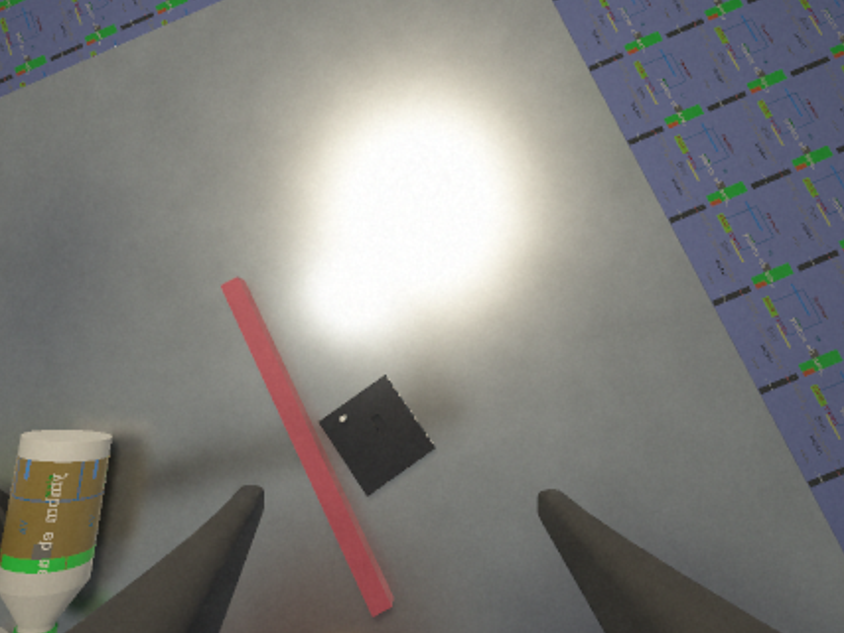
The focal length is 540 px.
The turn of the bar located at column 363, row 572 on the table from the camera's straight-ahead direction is 23 deg.
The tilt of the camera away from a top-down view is 6 deg.
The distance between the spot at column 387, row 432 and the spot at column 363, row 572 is 11 centimetres.
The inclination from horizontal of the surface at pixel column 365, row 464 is 0 deg.
